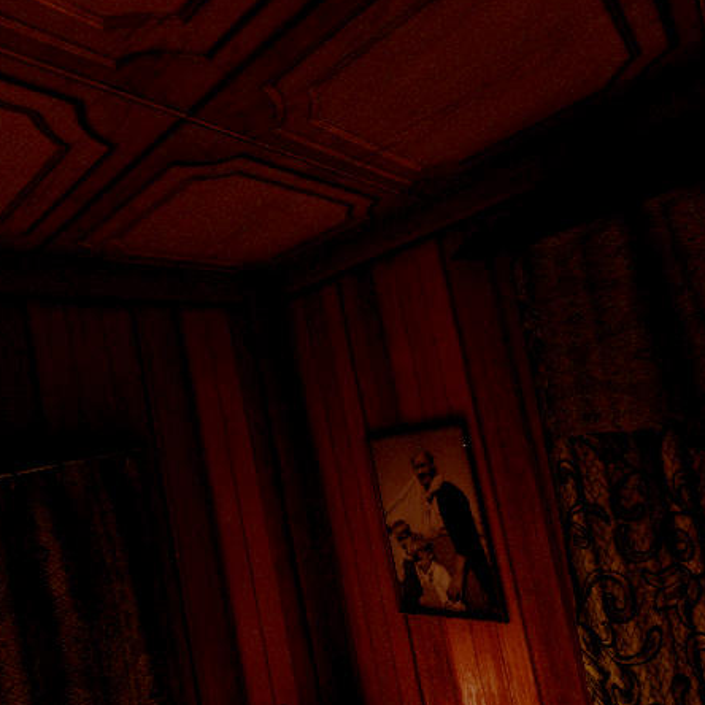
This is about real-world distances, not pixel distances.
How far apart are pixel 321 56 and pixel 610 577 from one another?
1.28 m

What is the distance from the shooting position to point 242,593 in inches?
71.5

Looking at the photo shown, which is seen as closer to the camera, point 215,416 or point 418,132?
point 418,132

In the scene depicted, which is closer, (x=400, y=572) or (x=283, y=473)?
(x=400, y=572)

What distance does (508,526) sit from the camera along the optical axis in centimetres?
150

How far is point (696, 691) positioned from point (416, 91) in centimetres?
145

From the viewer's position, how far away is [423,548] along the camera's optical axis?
1.71m

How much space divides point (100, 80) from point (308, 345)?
124 centimetres

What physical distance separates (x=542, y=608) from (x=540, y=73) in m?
1.42

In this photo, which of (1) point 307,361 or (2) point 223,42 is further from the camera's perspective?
(1) point 307,361

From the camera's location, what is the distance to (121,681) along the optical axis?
1.36m

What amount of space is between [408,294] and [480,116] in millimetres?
648

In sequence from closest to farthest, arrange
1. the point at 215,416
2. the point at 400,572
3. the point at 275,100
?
the point at 275,100 < the point at 400,572 < the point at 215,416

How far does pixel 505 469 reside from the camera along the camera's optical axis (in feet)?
4.93

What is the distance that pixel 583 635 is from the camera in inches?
48.4

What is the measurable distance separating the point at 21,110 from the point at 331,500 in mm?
1531

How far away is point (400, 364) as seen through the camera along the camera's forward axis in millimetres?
1749

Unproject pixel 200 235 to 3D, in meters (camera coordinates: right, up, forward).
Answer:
(-0.45, 0.36, 1.63)

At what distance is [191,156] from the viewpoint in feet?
3.85

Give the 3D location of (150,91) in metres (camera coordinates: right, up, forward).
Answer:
(-0.35, 0.46, 0.95)

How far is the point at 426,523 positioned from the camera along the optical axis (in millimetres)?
1697

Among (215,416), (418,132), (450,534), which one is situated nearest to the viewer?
(418,132)

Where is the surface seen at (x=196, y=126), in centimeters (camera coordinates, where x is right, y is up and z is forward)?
(-30, 45, 107)
